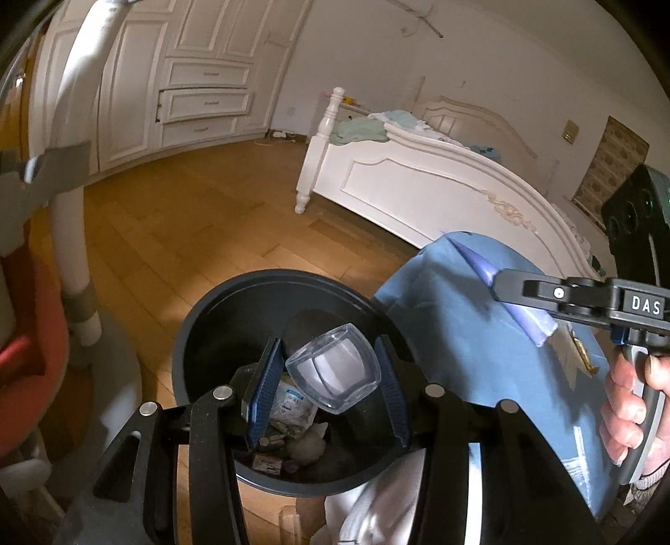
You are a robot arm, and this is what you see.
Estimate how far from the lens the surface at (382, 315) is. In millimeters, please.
343 millimeters.
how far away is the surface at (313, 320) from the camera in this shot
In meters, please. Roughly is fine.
0.12 meters.
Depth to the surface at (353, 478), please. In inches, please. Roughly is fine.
7 inches.
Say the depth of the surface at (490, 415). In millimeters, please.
62 millimeters.
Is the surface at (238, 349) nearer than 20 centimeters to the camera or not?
No.
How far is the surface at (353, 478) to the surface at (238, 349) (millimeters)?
258 millimeters.
